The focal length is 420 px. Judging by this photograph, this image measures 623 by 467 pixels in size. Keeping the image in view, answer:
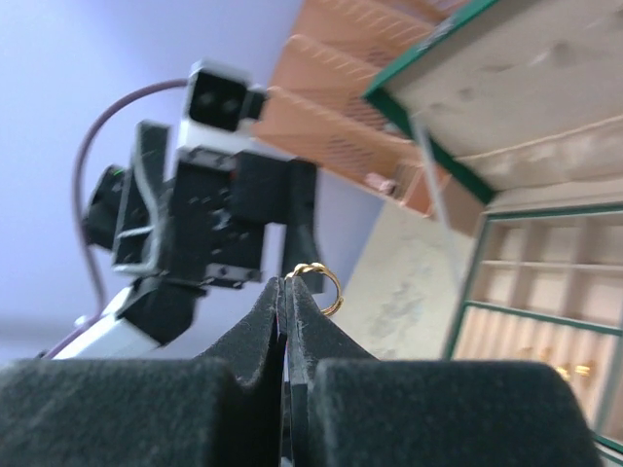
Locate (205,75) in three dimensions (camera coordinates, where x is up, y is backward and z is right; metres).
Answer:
(0.109, -0.289, -0.073)

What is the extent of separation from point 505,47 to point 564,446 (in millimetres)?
299

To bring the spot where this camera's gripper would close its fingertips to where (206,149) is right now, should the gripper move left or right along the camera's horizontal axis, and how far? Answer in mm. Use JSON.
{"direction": "left", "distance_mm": 66}

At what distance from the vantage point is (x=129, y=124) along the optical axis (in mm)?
687

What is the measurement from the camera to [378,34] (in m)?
0.70

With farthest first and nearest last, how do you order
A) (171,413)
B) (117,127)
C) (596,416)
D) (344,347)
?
(117,127) > (596,416) > (344,347) > (171,413)

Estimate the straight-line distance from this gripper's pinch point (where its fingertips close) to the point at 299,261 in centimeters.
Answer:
10.7

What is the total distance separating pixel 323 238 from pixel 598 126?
544 millimetres

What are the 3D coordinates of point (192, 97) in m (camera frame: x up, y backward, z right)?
(0.095, -0.294, -0.084)

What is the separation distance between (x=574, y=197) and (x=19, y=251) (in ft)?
2.59

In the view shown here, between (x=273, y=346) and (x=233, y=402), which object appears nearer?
(x=233, y=402)

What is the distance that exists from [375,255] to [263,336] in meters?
0.66

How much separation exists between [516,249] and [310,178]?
21.7cm

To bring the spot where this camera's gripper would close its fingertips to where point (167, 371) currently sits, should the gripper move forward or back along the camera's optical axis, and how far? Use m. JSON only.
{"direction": "back", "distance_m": 0.116}

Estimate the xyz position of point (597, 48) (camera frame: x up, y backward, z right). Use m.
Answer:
(0.104, -0.244, 0.160)

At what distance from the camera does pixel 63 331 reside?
73.3 centimetres

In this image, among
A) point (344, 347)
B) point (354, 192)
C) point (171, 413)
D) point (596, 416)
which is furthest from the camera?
point (354, 192)

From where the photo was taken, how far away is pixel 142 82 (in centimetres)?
67.7

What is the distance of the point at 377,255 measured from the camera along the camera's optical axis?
732 millimetres

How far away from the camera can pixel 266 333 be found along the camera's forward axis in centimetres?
9.1

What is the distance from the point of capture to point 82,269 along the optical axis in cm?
71.9

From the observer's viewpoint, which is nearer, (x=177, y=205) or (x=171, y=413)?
(x=171, y=413)

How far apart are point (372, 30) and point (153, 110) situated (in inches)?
15.03

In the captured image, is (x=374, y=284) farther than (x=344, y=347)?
Yes

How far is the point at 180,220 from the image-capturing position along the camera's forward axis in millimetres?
287

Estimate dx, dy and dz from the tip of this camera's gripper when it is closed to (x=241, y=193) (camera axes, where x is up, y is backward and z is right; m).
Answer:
(0.046, -0.148, -0.040)

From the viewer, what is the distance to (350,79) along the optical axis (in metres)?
0.71
